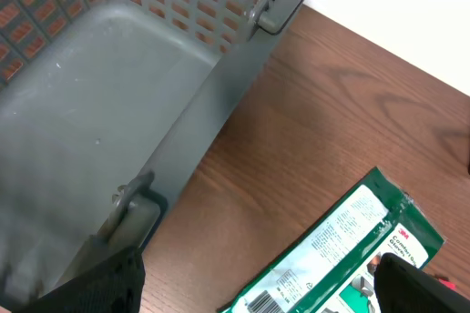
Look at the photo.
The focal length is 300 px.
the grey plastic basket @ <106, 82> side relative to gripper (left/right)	Left.
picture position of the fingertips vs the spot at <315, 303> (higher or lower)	Higher.
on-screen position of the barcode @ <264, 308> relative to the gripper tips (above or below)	Below.
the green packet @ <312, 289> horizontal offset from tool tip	6.9 centimetres to the right.
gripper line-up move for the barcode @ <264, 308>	1.1 centimetres to the right and 23.2 centimetres down.
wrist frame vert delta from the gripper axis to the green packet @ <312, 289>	22.2 centimetres down.
